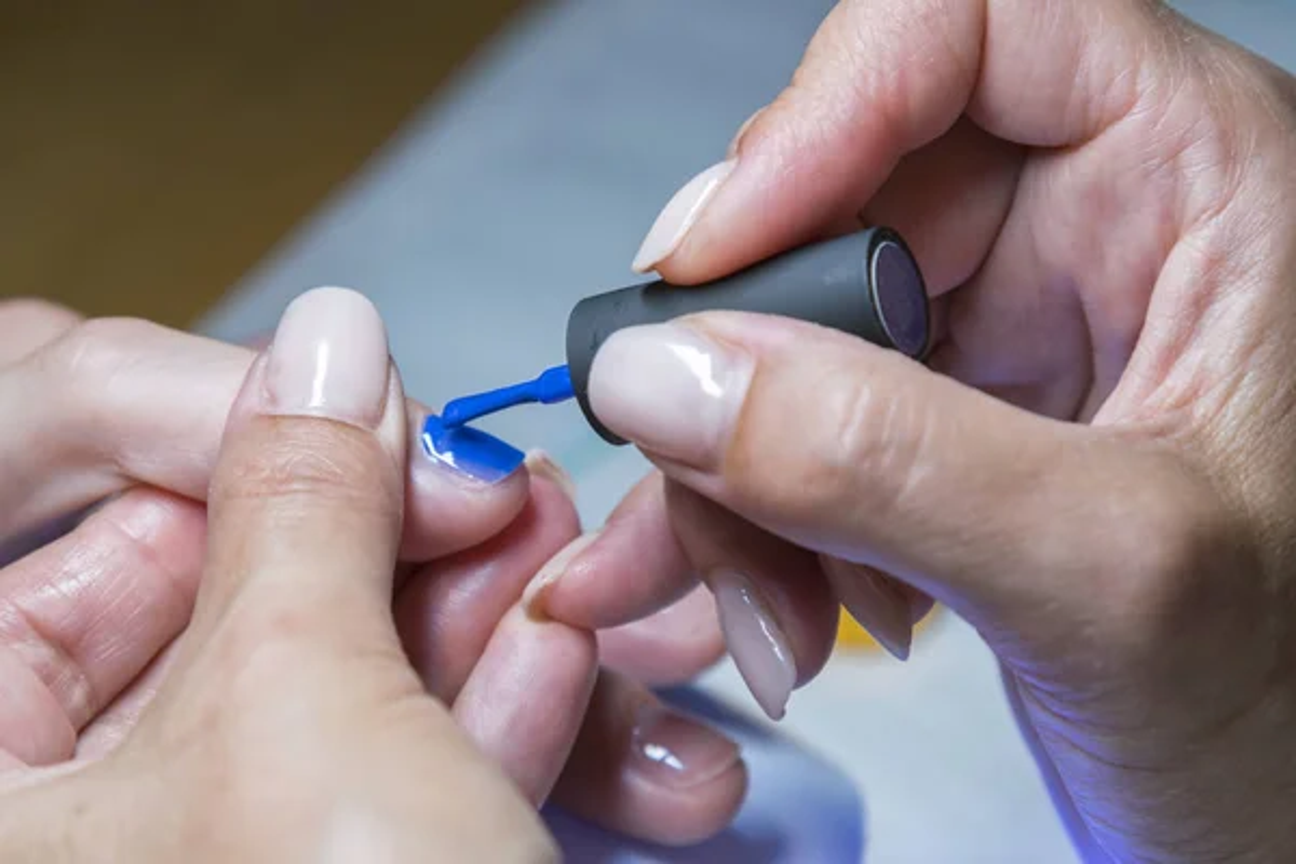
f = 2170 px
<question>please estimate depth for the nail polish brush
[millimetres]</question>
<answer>243</answer>
